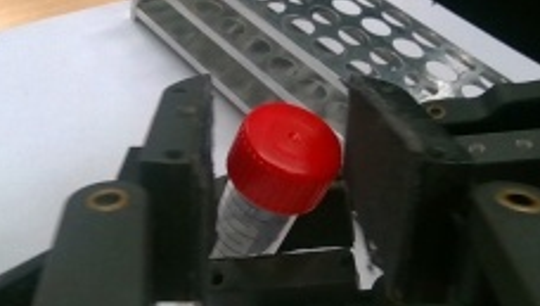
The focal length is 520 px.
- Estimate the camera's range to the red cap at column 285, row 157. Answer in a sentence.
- I'd say 10.0 cm.
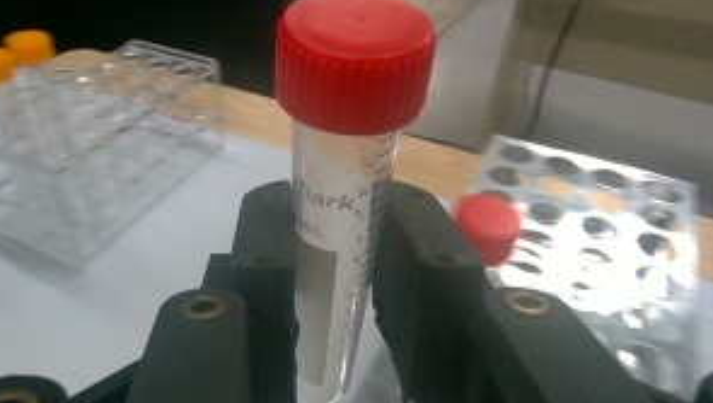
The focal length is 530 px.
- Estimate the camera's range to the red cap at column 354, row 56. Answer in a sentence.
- I'd say 5.6 cm.
